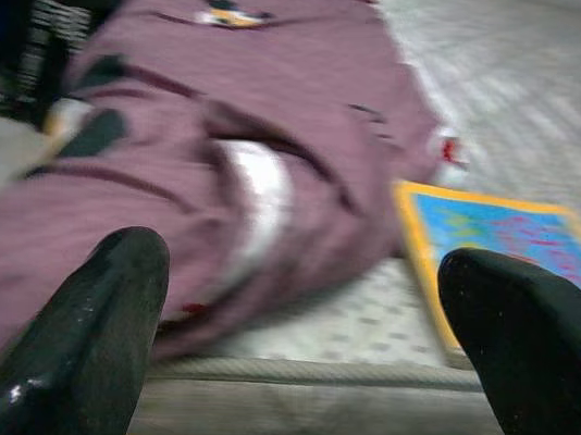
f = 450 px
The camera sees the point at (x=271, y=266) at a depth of 8.9 in.
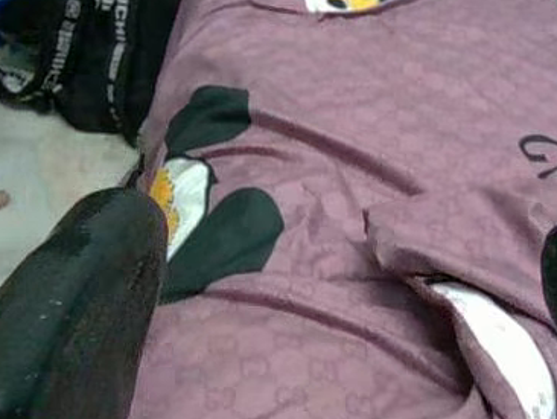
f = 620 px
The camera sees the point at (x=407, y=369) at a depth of 13.1 in.
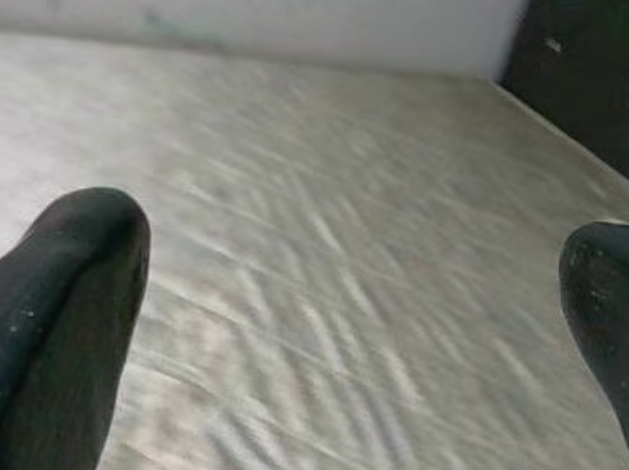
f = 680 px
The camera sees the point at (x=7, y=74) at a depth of 43.3 in.
